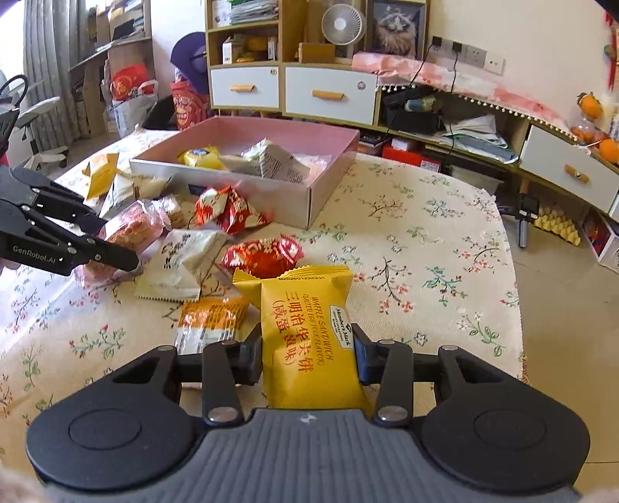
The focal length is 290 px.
Prompt: Estimate the camera's range to pixel column 348, row 379. (Unit: mm) Digits only.
Response: 101

Prompt: Hey, which is nearer the camera, pixel column 343, row 341 or pixel column 160, row 105?
Response: pixel column 343, row 341

Prompt: Give me the depth of the yellow foil waffle-sandwich pouch at pixel column 306, row 329. (Unit: mm) Digits only.
Response: 114

Prompt: Of pixel column 219, row 219 and pixel column 248, row 22, which lies nearer to the camera?
Response: pixel column 219, row 219

